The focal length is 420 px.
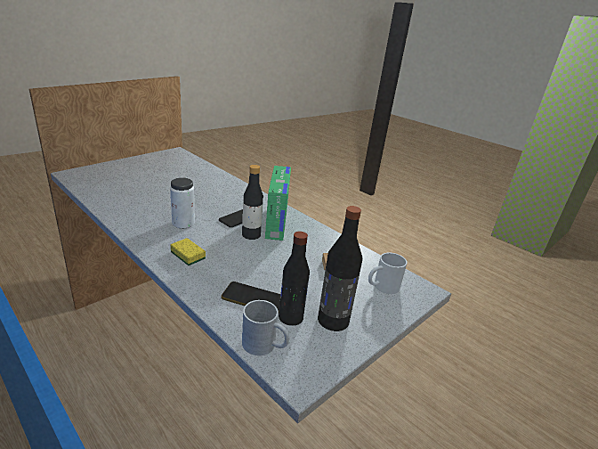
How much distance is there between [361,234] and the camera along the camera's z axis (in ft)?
9.247

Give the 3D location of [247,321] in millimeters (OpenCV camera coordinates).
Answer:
(-106, 199, 861)

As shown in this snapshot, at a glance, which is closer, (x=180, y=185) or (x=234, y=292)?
(x=234, y=292)

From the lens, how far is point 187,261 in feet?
3.751

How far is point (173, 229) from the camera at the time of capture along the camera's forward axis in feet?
4.292

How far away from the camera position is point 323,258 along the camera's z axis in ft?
3.999

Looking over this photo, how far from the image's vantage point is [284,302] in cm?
96.5

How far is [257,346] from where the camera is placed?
88.3cm

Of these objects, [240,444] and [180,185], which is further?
[240,444]

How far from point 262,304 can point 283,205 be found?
0.412 meters

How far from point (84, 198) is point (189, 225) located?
1.418 feet

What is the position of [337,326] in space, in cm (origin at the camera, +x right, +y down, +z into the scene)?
(8.9, 23.6, 98.3)

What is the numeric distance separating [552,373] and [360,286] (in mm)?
1296

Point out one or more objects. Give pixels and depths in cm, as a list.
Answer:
- bottle (294, 282): 92.8 cm
- sponge (188, 251): 116.1 cm
- box (278, 203): 125.4 cm

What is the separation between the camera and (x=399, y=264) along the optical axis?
1.156 m

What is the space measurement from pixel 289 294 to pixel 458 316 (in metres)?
1.520

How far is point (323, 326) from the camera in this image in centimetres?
99.6
